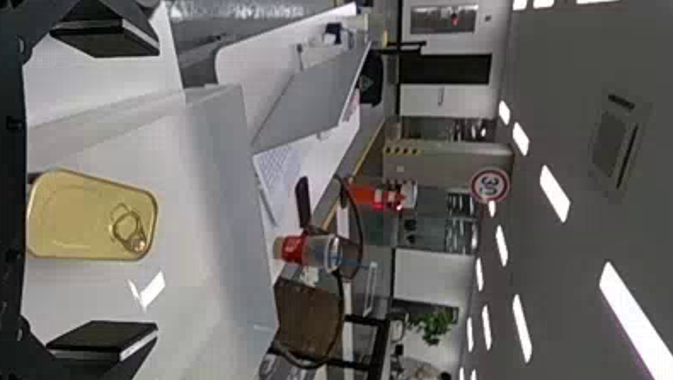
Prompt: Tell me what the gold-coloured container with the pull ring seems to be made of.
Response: It seems to be made of metal.

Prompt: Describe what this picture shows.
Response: A sideways view of an office shows a gold tin with a pull ring on a white table between two black gripper fingers, with desks, a chair, a plant and ceiling lights beyond.

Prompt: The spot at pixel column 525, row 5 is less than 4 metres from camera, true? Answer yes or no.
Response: No

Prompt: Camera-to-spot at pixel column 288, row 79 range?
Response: Roughly 1.03 metres.

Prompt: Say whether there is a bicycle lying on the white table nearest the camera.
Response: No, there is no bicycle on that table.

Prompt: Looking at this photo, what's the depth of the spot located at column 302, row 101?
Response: 0.86 metres or so.

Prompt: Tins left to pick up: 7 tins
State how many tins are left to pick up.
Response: 7 tins

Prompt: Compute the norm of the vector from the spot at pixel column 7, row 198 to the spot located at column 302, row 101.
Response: It's about 0.79 metres.

